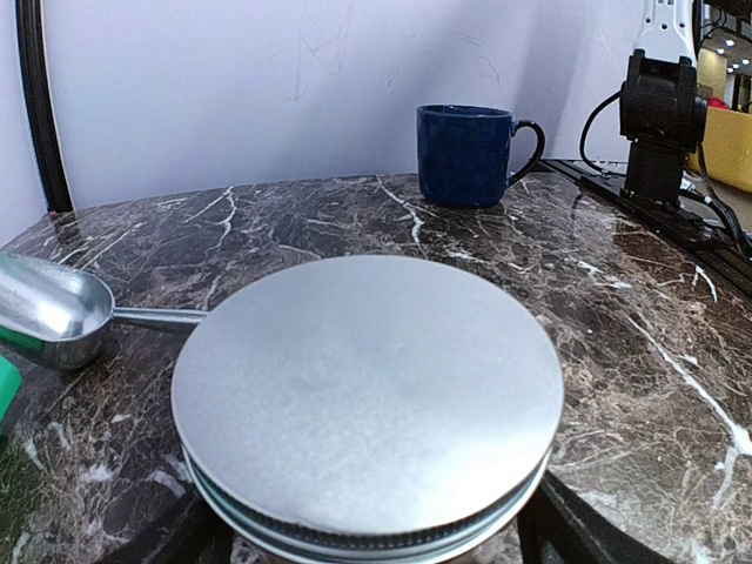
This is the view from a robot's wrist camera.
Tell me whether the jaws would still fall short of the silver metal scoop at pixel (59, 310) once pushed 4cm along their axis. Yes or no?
yes
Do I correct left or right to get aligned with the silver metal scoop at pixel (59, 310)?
left
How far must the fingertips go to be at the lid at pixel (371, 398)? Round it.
4cm
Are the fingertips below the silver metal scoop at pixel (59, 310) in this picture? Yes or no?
yes
